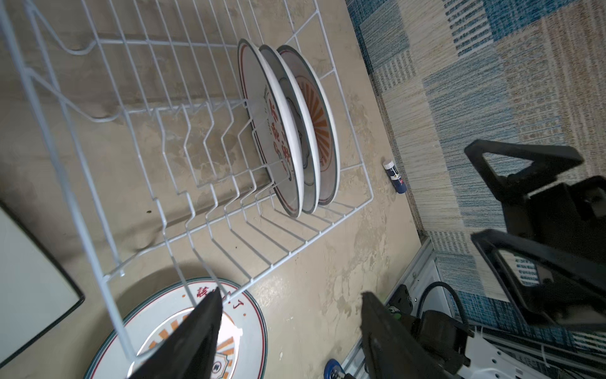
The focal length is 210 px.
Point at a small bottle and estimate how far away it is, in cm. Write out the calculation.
Position in the image: (395, 176)
Edges: (386, 160), (403, 193)
Apparent size = √((403 - 386)² + (193 - 160)²) = 37 px
Physical size ≈ 10.4 cm
Depth = focal length · physical size / apparent size = 210 · 10.4 / 37 = 59.0 cm
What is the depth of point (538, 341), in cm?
56.3
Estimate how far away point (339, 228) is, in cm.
45.1
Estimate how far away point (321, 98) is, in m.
0.200
